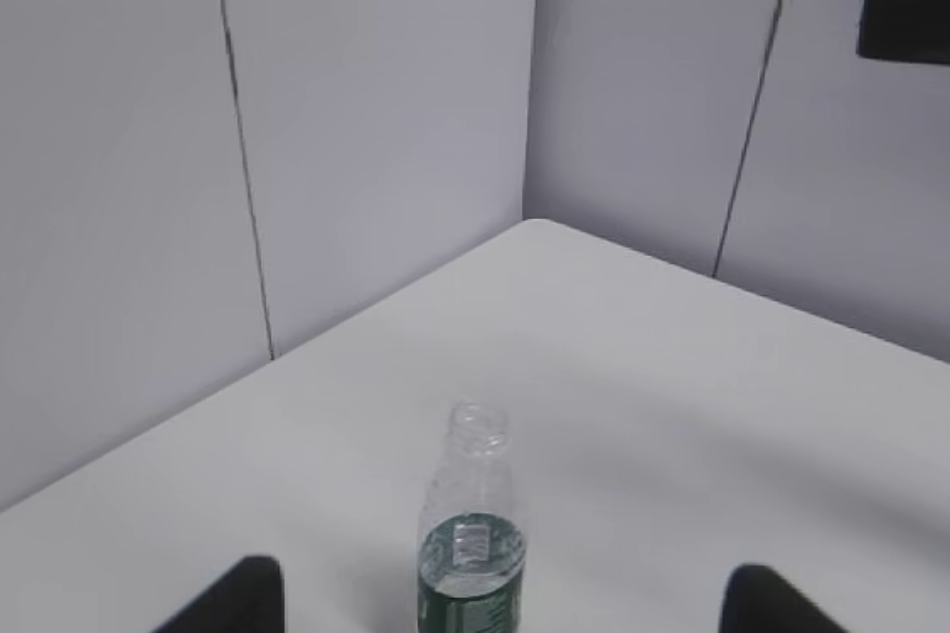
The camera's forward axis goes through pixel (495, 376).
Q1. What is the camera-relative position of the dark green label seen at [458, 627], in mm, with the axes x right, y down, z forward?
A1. [-19, 135, 444]

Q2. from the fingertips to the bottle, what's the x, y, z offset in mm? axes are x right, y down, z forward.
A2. [-15, 63, 313]

